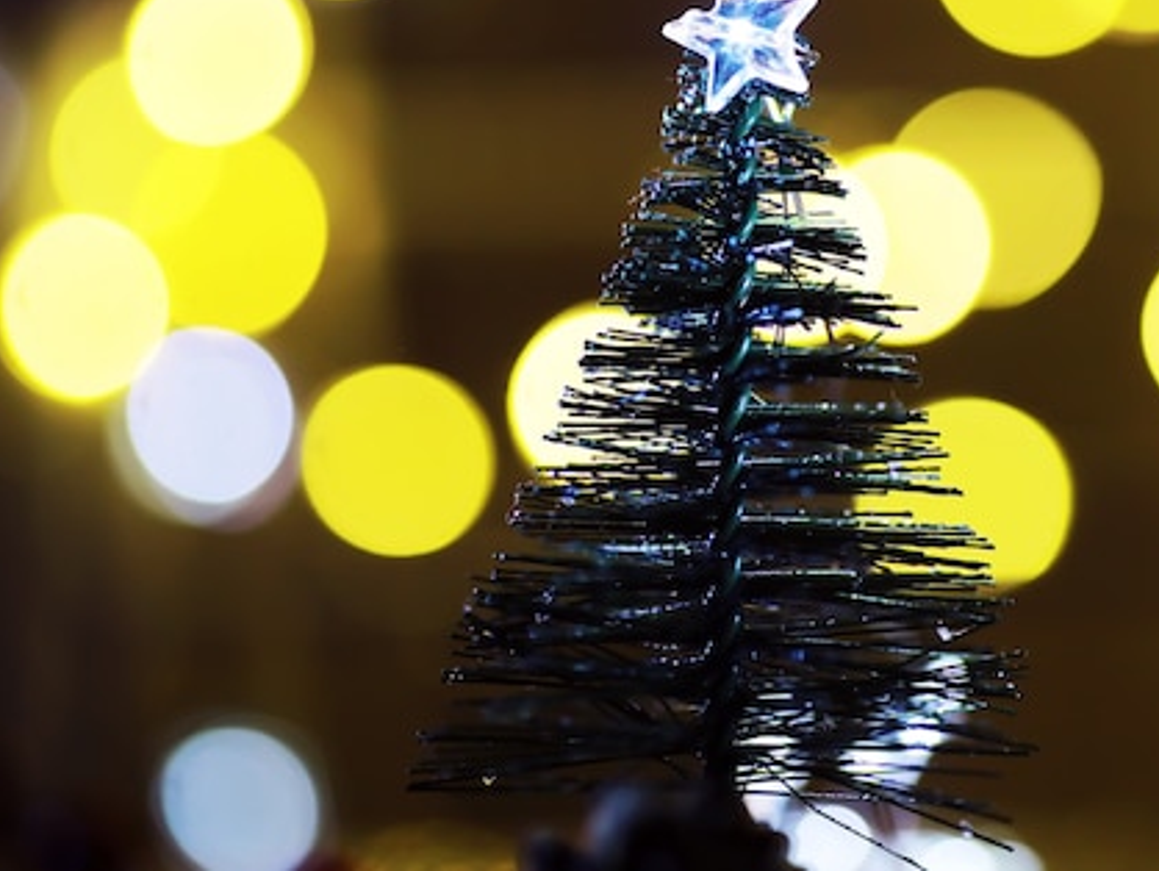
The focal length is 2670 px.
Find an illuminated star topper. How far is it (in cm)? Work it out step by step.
Location: (744, 37)
Edge pixels: (664, 31), (794, 37)
Span in the image = sqrt((794 - 664)**2 + (37 - 31)**2) = 130 px
Physical span ~ 1.6 cm
Depth = focal length * physical span / span in the image = 2670 * 1.6 / 130 = 32.9 cm
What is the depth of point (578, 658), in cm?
32.1
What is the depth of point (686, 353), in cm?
32.4
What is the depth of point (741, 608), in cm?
32.2
